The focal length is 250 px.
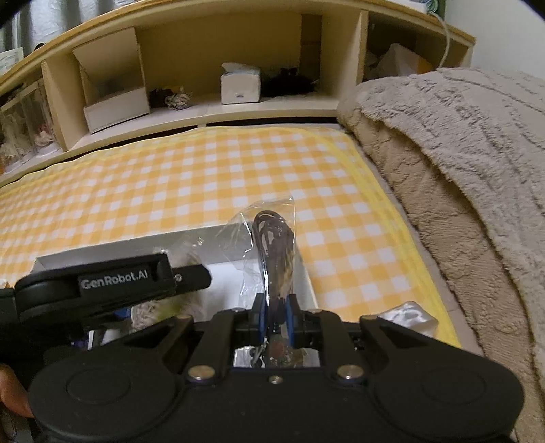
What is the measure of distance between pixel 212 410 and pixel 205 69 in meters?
0.766

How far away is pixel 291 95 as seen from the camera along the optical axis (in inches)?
22.77

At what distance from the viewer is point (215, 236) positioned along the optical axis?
24.4 cm

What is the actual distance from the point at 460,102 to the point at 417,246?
0.195 metres

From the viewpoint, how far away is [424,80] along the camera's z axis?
26.2cm

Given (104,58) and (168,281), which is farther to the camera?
(104,58)

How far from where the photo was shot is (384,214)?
12.72 inches

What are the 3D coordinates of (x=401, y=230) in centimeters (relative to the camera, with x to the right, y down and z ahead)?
(16.2, -0.8, 30.6)

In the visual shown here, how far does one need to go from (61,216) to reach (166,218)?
0.222 meters

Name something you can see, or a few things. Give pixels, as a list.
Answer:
- dark cord bag [274,245]

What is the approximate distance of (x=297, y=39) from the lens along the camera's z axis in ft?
1.871

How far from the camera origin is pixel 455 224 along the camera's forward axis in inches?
9.49

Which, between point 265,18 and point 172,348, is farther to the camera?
point 265,18

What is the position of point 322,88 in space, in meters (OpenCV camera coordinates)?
(0.127, -0.431, 0.644)

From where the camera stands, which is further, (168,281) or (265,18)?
(265,18)

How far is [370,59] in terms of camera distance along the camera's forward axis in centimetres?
57.5

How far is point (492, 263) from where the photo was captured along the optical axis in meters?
0.194

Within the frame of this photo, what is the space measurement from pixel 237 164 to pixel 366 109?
8.95 inches
